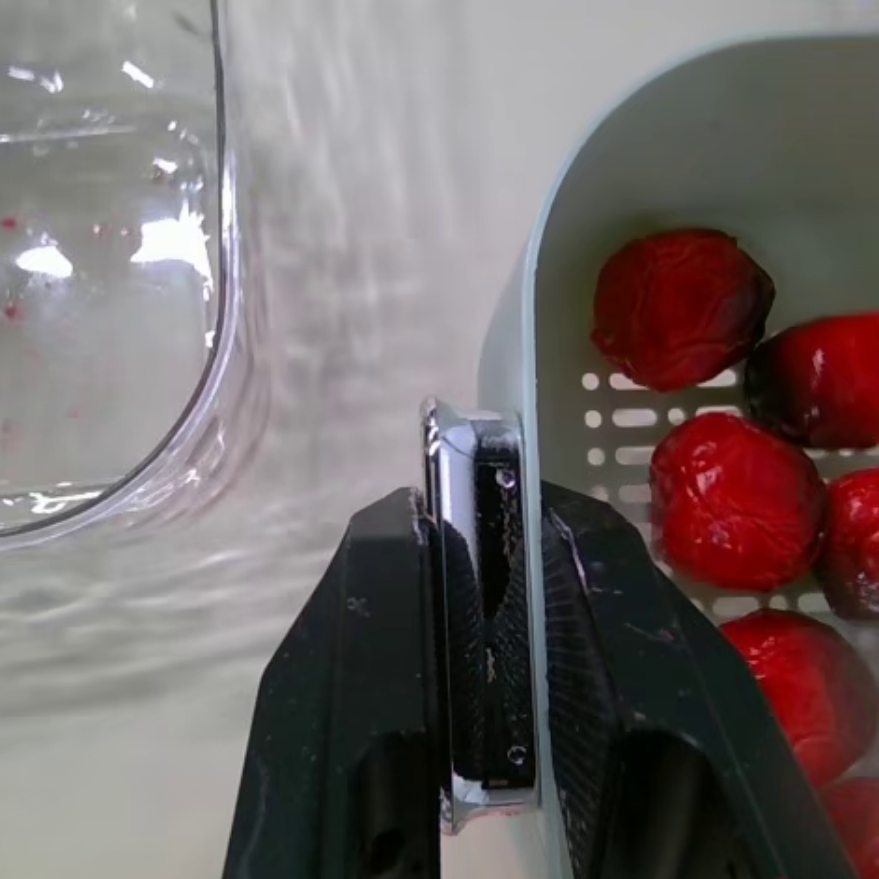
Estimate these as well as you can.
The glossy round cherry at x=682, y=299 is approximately 28 mm in width.
